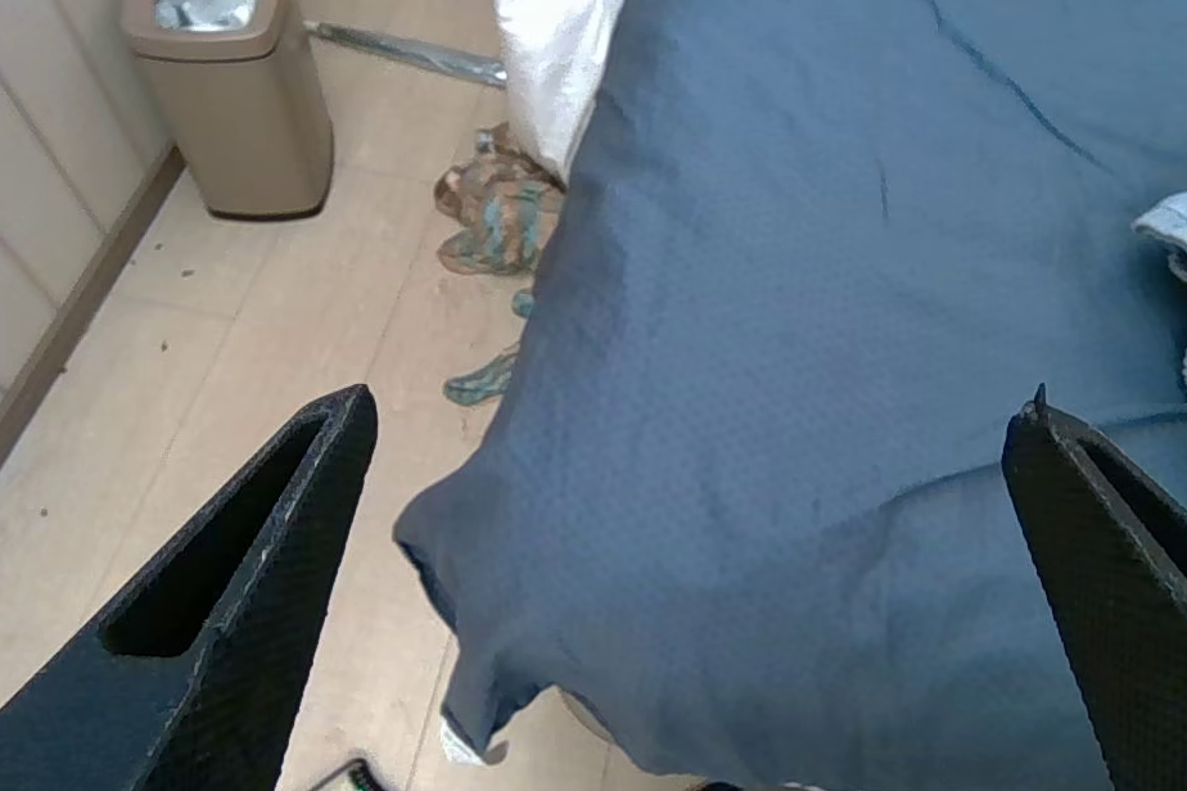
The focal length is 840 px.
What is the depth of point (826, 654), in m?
0.383
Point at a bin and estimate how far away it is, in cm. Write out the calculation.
Position in the image: (231, 78)
Opposite edges: (162, 107), (315, 69)
Apparent span = sqrt((315 - 162)^2 + (107 - 69)^2) = 158 px
True span ≈ 19.7 cm
Depth = focal length * true span / apparent span = 840 * 19.7 / 158 = 104.7 cm
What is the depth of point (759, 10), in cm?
53.9
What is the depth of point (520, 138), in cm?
113.3
